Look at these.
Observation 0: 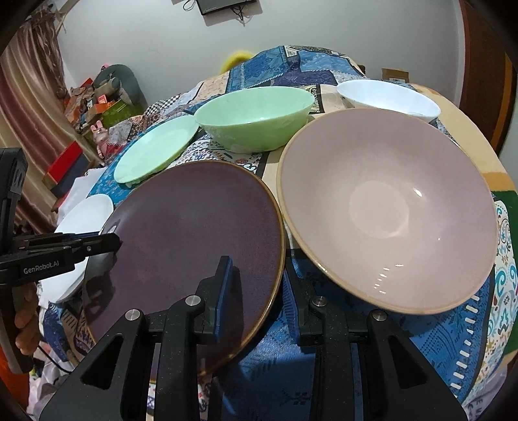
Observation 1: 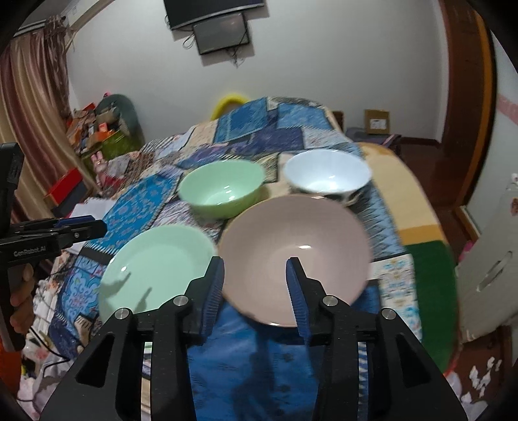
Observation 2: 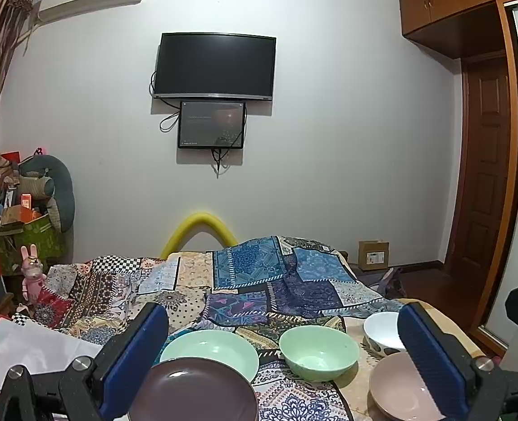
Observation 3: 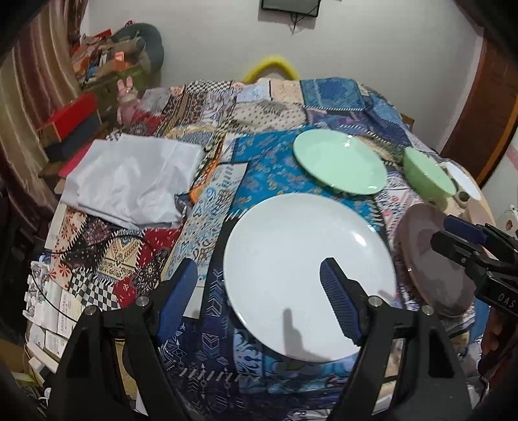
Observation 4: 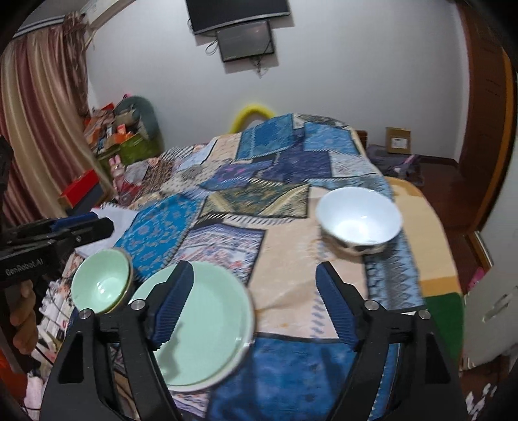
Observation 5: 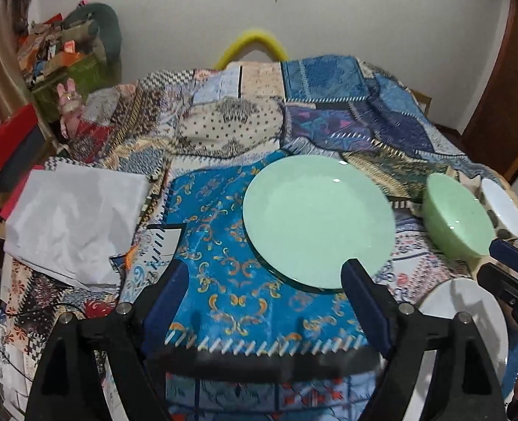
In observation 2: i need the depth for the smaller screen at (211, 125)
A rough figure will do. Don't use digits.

one thousand five hundred seventy-seven millimetres

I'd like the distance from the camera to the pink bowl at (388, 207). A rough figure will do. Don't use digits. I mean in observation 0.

one hundred twenty-nine millimetres

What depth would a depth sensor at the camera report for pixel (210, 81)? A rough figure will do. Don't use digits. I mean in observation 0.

seven hundred twenty-six millimetres

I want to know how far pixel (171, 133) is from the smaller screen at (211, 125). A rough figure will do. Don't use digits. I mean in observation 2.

two hundred sixty-nine millimetres

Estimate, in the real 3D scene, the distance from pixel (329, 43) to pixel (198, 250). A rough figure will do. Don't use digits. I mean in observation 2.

one thousand six hundred eighty-seven millimetres

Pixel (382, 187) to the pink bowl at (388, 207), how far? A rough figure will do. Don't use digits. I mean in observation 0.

nineteen millimetres

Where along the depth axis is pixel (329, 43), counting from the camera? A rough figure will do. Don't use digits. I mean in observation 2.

one thousand six hundred fifty-one millimetres

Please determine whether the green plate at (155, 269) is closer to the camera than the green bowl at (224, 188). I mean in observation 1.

yes

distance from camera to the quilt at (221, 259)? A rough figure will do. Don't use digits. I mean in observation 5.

two hundred twenty-one millimetres

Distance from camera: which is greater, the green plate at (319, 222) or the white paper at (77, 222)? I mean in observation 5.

the white paper

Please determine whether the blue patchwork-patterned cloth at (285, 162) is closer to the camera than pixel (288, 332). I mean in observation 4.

no

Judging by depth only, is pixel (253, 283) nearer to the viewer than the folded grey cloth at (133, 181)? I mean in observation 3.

yes

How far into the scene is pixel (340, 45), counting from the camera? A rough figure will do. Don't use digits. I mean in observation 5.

one thousand one hundred sixteen millimetres

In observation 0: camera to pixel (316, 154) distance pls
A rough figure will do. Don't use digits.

one hundred thirty-four millimetres

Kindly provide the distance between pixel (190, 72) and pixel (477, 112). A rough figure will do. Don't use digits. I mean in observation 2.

two thousand two hundred forty-six millimetres

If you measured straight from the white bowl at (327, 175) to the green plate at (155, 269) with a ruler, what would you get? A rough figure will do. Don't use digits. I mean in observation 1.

three hundred twenty-nine millimetres

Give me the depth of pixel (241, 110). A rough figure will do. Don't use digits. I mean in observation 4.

one thousand four hundred seventy-one millimetres

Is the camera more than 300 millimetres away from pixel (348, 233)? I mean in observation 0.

no

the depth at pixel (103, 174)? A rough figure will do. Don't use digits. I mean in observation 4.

one thousand four hundred thirty-six millimetres

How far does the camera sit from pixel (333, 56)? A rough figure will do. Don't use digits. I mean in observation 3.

one thousand one hundred twenty millimetres

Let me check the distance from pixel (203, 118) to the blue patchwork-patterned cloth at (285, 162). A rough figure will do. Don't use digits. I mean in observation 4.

one thousand two hundred ninety-five millimetres

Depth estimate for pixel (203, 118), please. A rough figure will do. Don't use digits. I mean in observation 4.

one thousand five hundred forty-eight millimetres

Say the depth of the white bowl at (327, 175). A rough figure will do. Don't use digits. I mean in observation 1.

three hundred forty-nine millimetres

